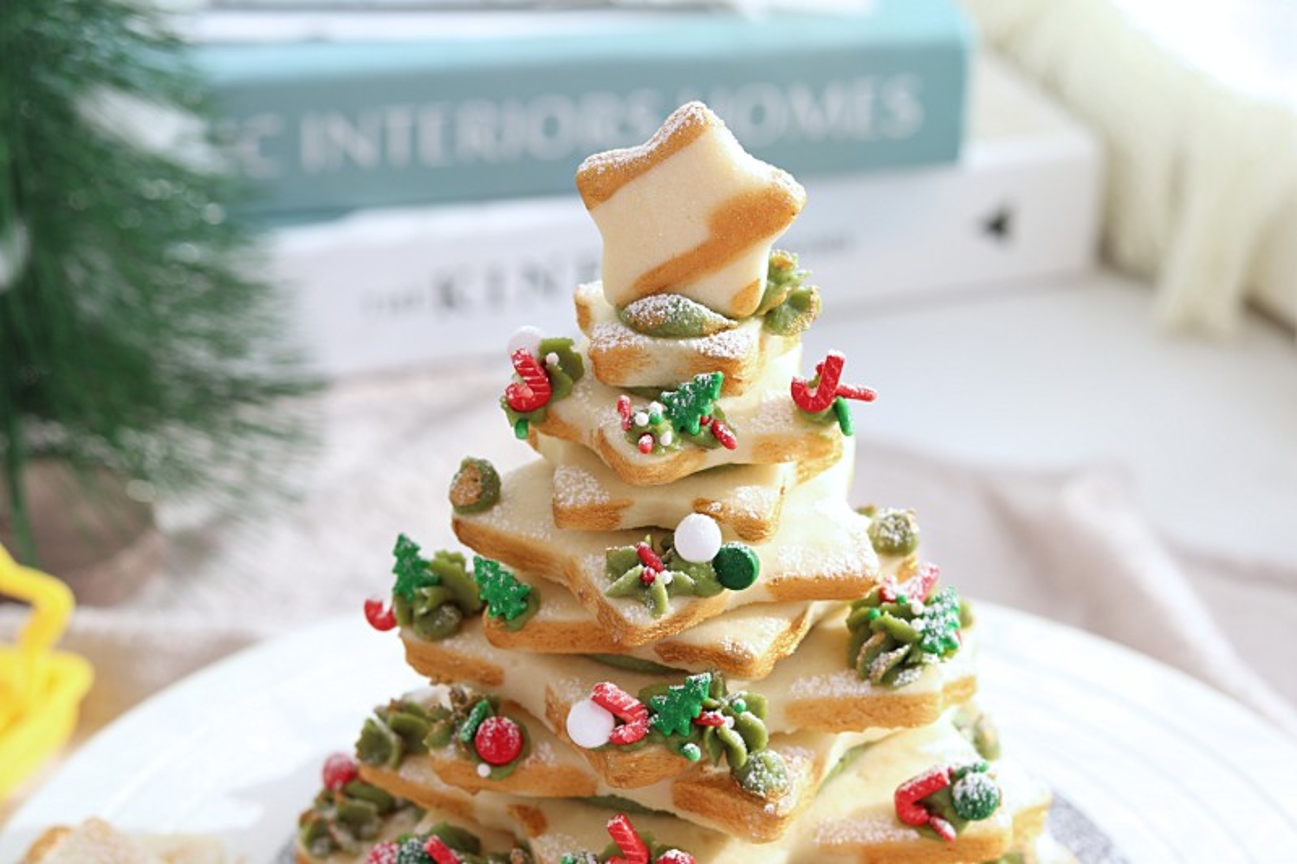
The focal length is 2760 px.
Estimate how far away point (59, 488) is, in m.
0.832
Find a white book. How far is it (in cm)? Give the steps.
Pixel: (835, 234)
Edges: (297, 305), (1095, 188)
Apparent size = sqrt((1095 - 297)**2 + (305 - 188)**2) = 807 px
Real size ~ 29.4 cm
Depth = focal length * real size / apparent size = 2760 * 29.4 / 807 = 100.6 cm
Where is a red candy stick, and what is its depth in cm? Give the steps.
Pixel: (827, 386)
Edges: (793, 394), (876, 393)
Apparent size = sqrt((876 - 793)**2 + (394 - 393)**2) = 83 px
Real size ~ 1.5 cm
Depth = focal length * real size / apparent size = 2760 * 1.5 / 83 = 49.9 cm
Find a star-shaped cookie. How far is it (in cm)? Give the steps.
Pixel: (688, 214)
Edges: (577, 187), (780, 234)
Apparent size = sqrt((780 - 577)**2 + (234 - 187)**2) = 208 px
Real size ~ 3.8 cm
Depth = focal length * real size / apparent size = 2760 * 3.8 / 208 = 50.4 cm
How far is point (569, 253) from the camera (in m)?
0.976
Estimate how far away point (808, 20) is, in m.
0.989
